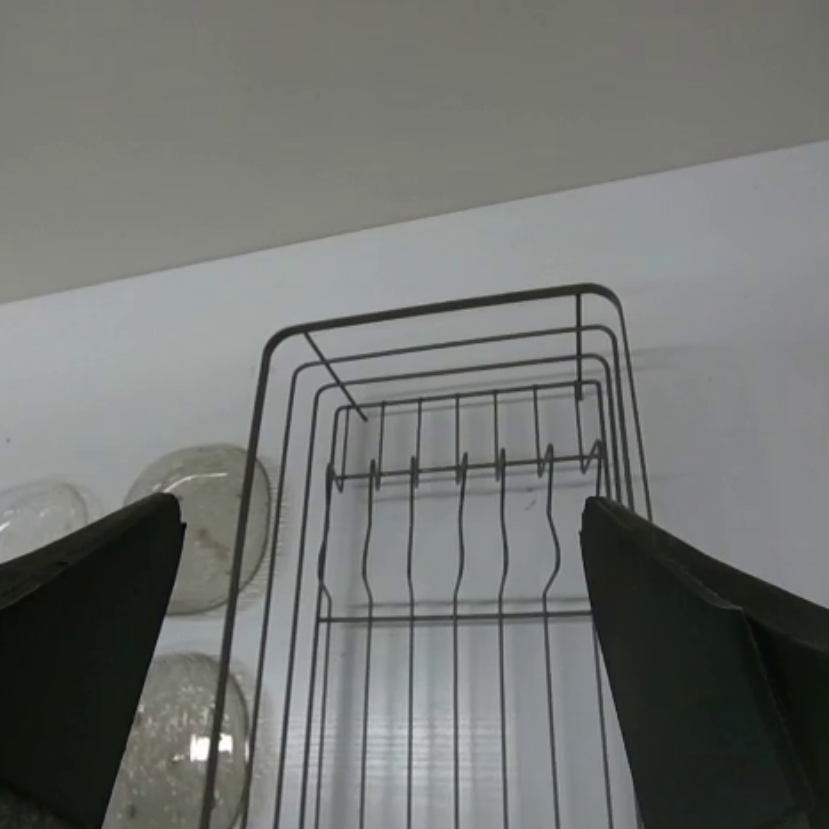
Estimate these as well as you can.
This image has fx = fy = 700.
forward reach from fingertips to the dish rack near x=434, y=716: 2.7 in
fingertip-to-dish rack lateral offset: right: 1.0 in
